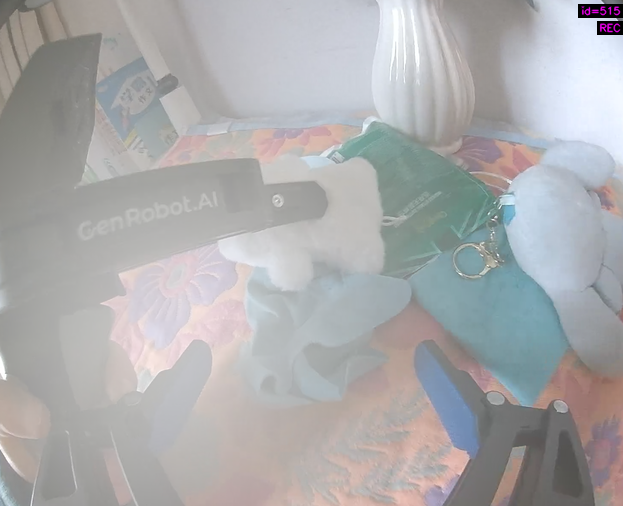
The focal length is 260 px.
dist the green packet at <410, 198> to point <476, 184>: 4.9 cm
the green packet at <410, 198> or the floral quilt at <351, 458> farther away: The green packet
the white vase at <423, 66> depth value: 15.0 cm
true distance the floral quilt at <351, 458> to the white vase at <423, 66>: 25.3 cm
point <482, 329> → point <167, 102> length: 47.6 cm
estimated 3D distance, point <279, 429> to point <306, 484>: 3.3 cm
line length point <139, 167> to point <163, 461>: 45.3 cm
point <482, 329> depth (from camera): 10.9 cm
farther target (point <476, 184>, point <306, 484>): Point <476, 184>
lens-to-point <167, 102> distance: 32.6 cm
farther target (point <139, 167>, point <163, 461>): Point <139, 167>
